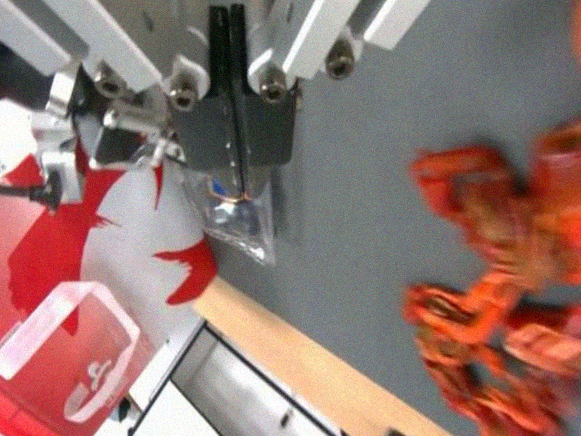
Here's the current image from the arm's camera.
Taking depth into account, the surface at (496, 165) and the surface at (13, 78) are twelve inches apart.
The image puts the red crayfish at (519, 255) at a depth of seven inches.
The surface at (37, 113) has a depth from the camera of nine inches.
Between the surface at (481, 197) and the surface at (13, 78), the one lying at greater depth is the surface at (13, 78).
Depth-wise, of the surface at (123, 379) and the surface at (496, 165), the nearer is the surface at (496, 165).
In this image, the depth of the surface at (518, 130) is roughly seven inches.
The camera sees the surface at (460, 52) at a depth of seven inches.
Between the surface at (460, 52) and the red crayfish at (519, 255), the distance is three inches.
